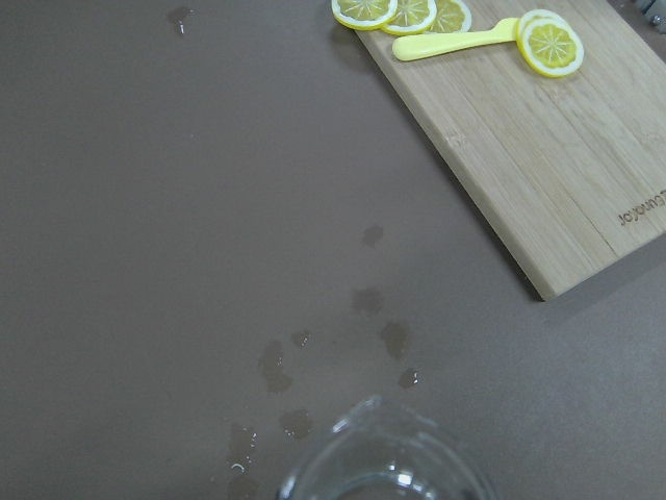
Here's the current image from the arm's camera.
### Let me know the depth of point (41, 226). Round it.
About 35 cm.

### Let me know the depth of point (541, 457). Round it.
About 32 cm.

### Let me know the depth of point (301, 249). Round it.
About 36 cm.

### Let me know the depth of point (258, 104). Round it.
About 41 cm.

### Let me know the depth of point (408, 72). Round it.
About 41 cm.

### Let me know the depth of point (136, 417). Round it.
About 31 cm.

